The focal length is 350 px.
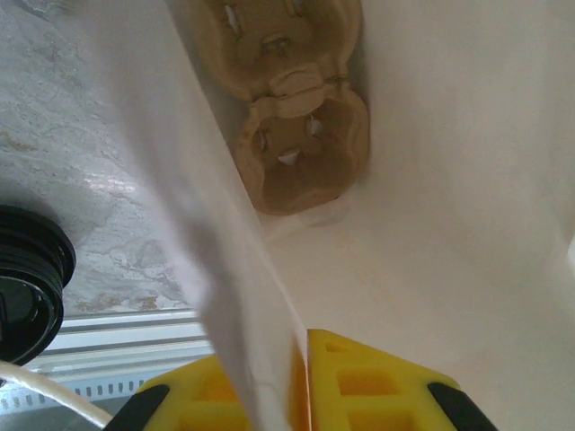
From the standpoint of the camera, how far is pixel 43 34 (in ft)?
0.73

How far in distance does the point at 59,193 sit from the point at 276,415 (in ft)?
0.94

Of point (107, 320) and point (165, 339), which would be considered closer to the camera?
point (107, 320)

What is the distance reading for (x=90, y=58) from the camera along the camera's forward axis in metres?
0.24

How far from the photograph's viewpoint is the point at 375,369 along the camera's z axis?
0.232ft

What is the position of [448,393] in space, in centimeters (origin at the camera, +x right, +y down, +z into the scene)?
(2.7, 3.0, 6.0)

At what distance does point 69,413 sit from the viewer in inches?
16.00

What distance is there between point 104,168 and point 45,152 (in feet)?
0.13

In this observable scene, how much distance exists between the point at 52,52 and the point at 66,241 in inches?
5.34

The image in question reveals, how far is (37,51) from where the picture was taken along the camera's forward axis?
8.91 inches

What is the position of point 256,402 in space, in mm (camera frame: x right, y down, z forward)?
(-6, 31, 58)

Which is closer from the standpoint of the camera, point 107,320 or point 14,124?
point 14,124

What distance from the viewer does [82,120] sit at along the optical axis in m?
0.25

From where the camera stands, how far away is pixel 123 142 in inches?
10.64

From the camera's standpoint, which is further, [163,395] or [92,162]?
[92,162]

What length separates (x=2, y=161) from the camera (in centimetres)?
25.2

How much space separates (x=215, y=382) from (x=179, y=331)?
1.139 feet

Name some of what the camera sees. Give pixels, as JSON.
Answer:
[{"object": "brown cardboard cup carrier", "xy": [296, 117]}]
